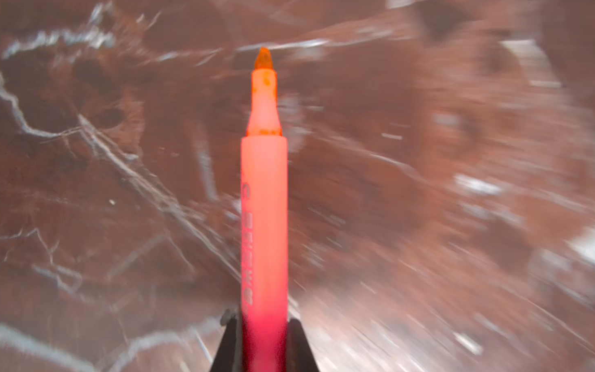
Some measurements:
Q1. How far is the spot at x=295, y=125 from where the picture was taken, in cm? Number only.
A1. 13.4

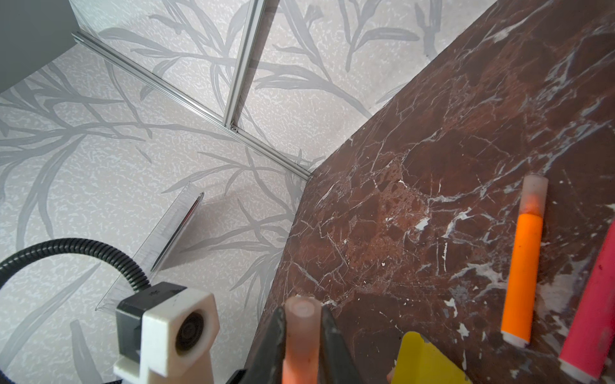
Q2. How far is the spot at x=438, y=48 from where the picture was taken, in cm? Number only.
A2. 47.5

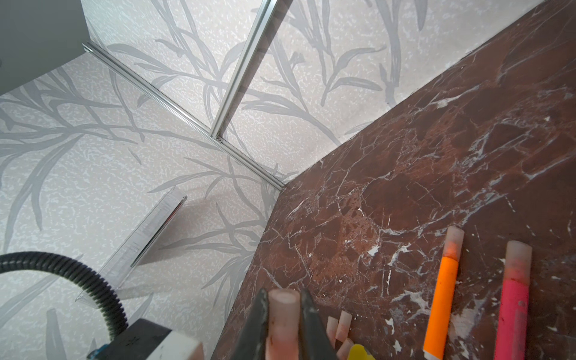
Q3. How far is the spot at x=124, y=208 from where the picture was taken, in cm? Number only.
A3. 69.0

